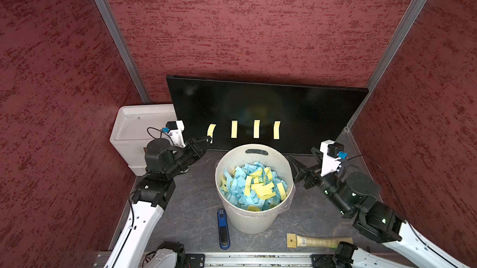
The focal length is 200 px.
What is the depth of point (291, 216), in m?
0.88
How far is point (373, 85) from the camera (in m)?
1.03
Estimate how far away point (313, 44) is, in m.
0.90
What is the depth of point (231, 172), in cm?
80.6
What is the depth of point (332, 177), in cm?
52.7
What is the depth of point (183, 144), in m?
0.60
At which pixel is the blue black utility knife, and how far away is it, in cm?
(222, 220), 83.0 cm
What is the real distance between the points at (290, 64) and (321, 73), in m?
0.17
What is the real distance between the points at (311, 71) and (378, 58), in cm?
30.8
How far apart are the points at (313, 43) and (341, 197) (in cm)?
70.9
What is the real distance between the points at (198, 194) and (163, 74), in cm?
62.3
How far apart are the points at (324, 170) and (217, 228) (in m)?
0.53
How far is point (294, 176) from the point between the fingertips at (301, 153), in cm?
8.5
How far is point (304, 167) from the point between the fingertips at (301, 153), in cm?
9.2
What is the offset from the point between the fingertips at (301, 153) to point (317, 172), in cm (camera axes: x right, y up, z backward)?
1.5, -4.3, 9.3
